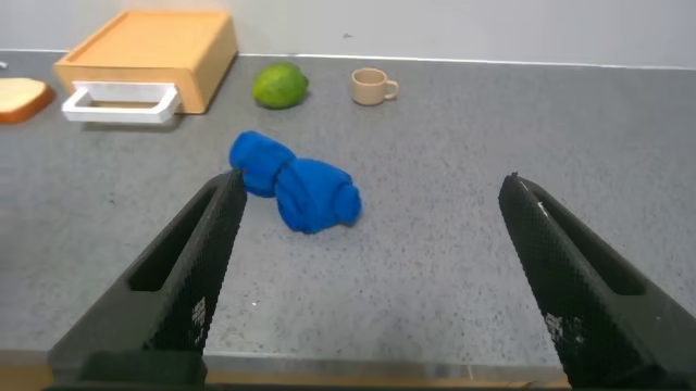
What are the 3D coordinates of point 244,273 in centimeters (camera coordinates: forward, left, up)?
(35.5, 10.2, -7.4)

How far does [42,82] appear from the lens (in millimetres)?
608

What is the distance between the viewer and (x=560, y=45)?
2.123ft

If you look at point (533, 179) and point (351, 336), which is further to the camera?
point (533, 179)

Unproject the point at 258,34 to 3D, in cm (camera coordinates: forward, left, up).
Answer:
(65.9, 16.3, 31.0)

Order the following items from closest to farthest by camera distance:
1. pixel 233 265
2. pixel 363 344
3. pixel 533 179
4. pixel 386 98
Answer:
pixel 363 344
pixel 233 265
pixel 533 179
pixel 386 98

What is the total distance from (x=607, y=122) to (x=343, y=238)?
1.526 ft

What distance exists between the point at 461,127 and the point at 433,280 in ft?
0.890

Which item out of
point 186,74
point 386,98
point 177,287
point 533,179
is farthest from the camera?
point 386,98

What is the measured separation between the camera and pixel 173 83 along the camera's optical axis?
1.636 feet

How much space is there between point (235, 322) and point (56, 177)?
329mm

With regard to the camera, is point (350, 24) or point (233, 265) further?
point (350, 24)

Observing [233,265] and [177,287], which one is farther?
[233,265]

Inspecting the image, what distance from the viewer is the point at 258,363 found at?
0.304m

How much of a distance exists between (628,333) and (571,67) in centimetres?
75.8

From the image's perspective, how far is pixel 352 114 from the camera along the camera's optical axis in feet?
1.800

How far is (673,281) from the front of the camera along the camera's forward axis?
13.85 inches

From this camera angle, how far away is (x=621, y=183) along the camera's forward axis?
0.450 m

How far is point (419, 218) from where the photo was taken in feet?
1.331

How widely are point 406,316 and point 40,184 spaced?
47.1 cm

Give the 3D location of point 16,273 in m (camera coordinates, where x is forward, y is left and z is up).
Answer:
(0.352, 0.331, -0.074)

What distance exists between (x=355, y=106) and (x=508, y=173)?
250mm

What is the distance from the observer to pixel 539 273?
96mm
